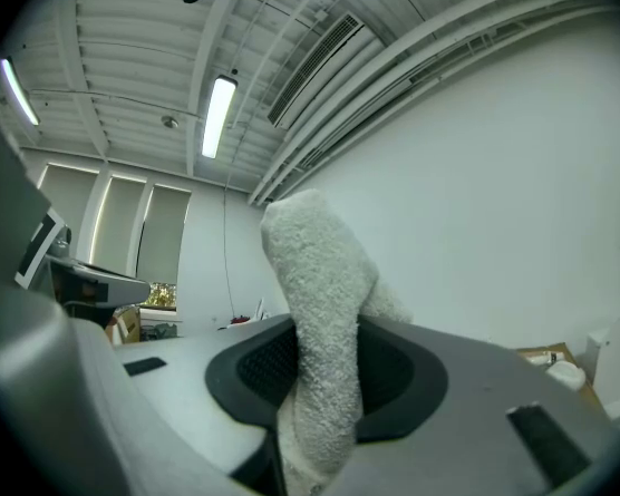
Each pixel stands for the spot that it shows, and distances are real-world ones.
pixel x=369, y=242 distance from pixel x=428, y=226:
0.52 meters.
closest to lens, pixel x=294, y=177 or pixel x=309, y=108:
Pixel x=309, y=108.
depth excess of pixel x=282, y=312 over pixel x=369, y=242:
1.23 meters.
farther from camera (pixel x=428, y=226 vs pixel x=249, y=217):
Pixel x=249, y=217.
